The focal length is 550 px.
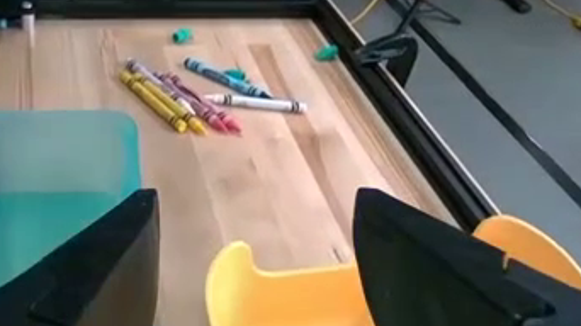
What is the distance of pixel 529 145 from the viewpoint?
2069mm

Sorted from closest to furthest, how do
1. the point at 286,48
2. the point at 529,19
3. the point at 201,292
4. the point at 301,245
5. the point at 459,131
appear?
the point at 201,292, the point at 301,245, the point at 286,48, the point at 459,131, the point at 529,19

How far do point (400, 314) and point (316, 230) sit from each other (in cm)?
31.6

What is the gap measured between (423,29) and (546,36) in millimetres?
641

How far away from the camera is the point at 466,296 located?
0.07 metres

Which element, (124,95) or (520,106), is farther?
(520,106)

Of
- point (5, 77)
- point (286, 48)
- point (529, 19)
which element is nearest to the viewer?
point (5, 77)

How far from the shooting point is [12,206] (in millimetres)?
351

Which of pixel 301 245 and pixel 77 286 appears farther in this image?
pixel 301 245

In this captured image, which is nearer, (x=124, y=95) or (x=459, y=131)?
(x=124, y=95)

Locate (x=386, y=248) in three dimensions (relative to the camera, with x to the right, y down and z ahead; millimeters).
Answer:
(15, 14, 94)

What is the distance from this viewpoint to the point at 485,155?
1.97 metres

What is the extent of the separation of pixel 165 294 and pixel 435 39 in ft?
7.75

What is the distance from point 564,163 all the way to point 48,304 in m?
2.19

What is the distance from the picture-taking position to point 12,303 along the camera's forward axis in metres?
0.06

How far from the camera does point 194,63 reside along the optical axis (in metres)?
0.51

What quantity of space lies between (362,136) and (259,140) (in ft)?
0.31

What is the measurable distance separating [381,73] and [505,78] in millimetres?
2013

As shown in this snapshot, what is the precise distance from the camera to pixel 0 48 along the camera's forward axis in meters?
0.47

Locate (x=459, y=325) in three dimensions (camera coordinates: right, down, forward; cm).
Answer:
(2.1, 2.0, 7.5)

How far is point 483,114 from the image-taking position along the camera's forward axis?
2144 mm

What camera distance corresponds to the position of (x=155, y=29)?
0.55 m

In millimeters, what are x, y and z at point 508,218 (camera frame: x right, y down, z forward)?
(123, 31, 338)
